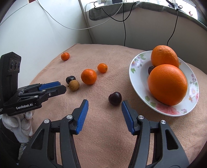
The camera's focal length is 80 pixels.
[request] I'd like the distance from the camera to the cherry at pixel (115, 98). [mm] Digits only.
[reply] 134
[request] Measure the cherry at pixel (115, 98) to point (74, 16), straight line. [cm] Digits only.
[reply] 50.9
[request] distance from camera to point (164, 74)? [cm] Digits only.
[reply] 9.0
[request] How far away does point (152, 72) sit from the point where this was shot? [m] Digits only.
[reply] 0.115
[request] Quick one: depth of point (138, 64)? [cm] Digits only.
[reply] 16.6
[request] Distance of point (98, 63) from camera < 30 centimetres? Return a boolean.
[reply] true
